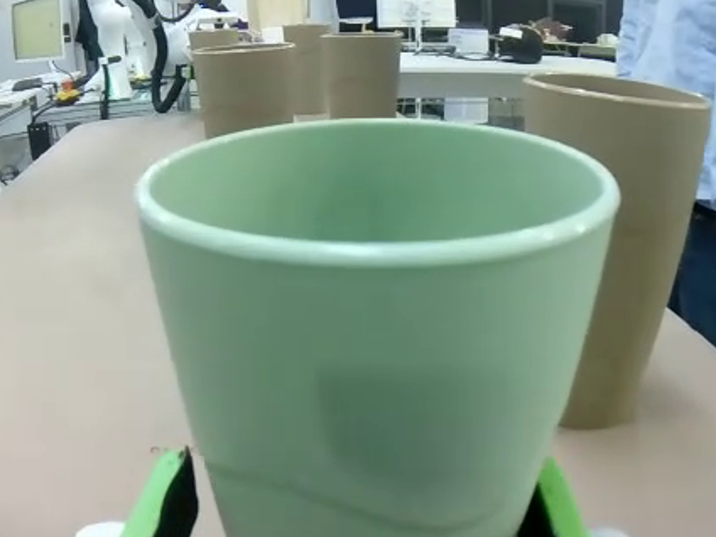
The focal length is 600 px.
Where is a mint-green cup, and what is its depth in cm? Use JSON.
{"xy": [377, 286], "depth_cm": 6.4}
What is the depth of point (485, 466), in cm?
8.0
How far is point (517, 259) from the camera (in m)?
0.064
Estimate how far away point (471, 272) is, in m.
0.064
